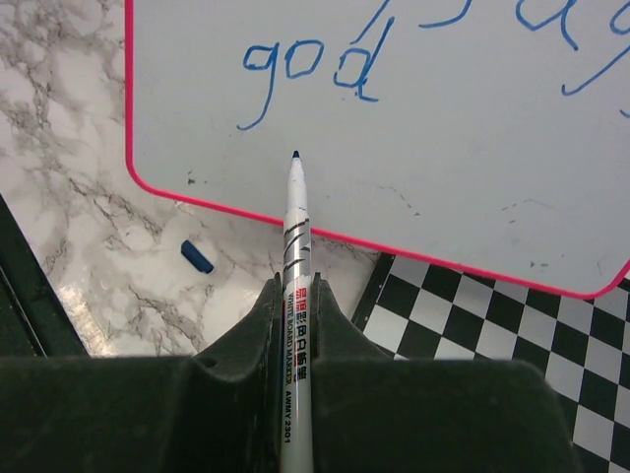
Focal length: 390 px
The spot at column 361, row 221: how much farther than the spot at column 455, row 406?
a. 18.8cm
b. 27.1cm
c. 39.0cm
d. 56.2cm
b

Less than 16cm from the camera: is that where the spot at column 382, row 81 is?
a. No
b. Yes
a

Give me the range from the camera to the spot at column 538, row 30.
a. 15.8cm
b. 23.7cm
b

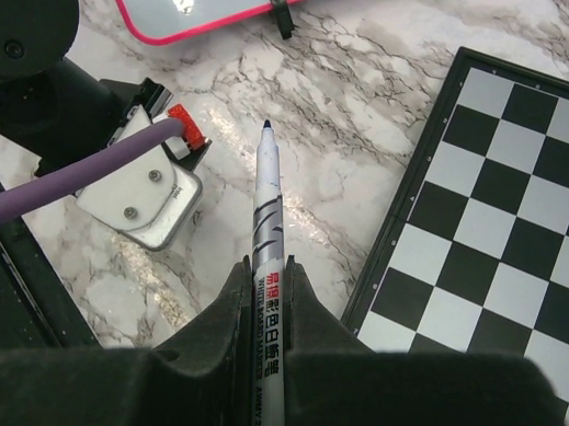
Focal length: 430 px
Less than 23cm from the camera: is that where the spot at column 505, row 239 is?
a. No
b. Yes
a

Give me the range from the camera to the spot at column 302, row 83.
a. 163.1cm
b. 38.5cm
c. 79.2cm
b

